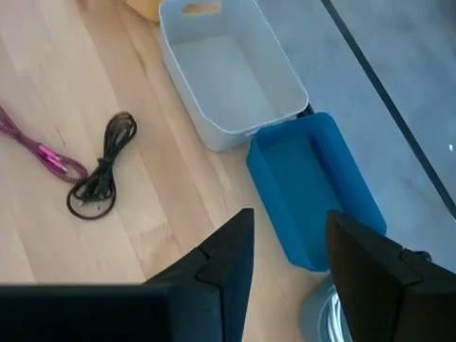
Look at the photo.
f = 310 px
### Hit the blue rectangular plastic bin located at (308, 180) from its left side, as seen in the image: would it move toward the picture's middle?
No.

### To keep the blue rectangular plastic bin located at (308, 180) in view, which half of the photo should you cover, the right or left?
Left.

